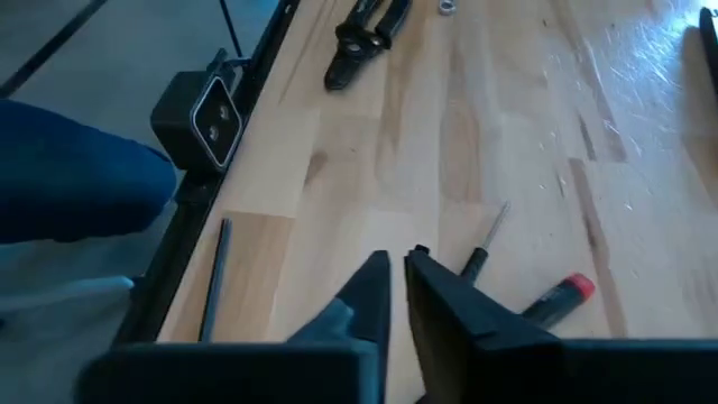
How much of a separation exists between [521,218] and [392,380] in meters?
0.124

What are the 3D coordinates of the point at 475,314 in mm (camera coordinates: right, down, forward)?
(20, 20, 66)

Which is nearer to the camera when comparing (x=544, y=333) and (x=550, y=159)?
(x=544, y=333)

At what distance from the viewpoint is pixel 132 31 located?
163.3 cm

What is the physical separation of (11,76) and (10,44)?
270mm

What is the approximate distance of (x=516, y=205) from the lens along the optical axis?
9.05 inches

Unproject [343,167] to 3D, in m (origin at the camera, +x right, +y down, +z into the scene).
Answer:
(-0.015, -0.023, 0.245)

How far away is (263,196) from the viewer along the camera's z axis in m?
0.231

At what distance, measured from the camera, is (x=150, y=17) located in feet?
5.575

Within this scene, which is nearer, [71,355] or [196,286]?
[196,286]

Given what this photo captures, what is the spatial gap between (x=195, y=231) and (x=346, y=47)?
0.194 metres

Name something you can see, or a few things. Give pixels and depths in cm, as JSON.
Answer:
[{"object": "thin dark rod", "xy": [213, 279], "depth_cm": 19.7}, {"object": "red-handled screwdriver", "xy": [560, 300], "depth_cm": 18.1}]

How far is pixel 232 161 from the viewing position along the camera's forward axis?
0.247 m

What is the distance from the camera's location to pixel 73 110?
1344mm

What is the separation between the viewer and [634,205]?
0.231 meters

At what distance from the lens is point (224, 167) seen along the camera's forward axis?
23.3 centimetres

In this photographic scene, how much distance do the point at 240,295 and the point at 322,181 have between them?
87mm

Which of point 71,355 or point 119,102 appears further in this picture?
point 119,102
